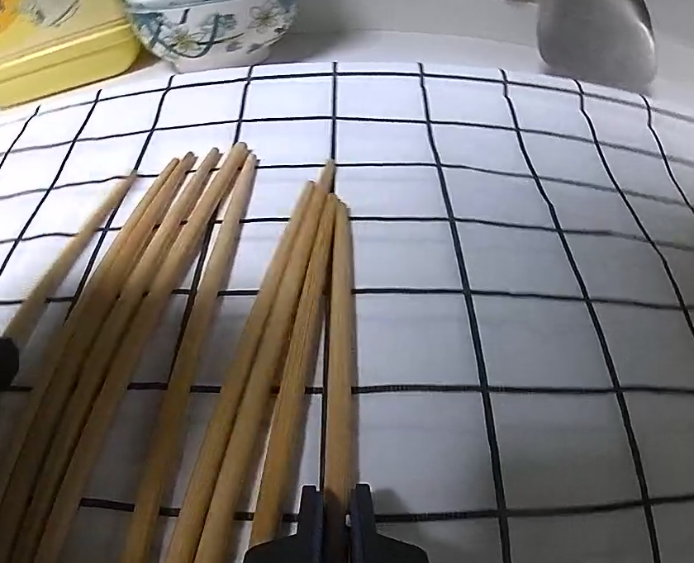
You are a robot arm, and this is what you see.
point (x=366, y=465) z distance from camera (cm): 12.8
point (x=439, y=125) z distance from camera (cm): 24.8
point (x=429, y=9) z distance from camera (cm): 36.5
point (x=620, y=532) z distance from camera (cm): 11.3
